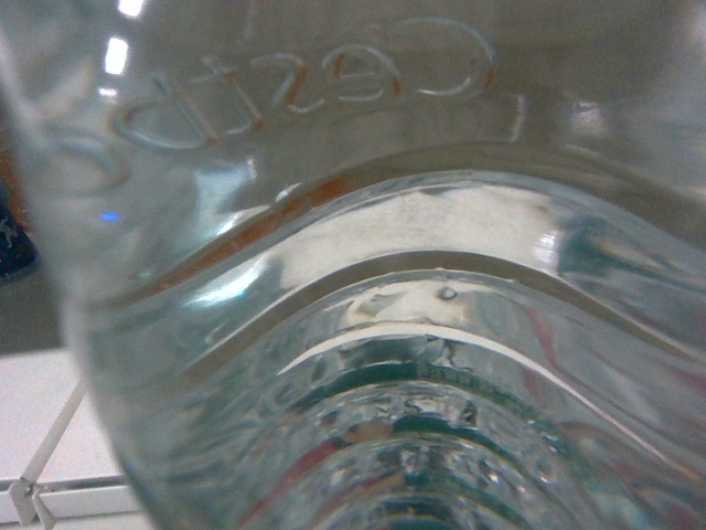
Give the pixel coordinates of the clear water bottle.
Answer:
(364, 332)

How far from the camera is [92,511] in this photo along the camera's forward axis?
320 mm

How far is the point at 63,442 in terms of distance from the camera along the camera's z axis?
1.150ft

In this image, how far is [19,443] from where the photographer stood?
0.35m

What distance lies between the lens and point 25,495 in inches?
12.61

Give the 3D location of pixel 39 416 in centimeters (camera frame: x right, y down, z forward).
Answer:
(-26.9, 12.1, 36.8)

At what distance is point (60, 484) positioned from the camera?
12.72 inches

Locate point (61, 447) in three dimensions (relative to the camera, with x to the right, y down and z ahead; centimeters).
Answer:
(-23.7, 13.8, 34.7)

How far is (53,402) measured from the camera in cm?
37.9

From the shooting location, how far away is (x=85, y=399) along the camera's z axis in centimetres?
38.4

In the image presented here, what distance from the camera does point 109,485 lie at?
321mm
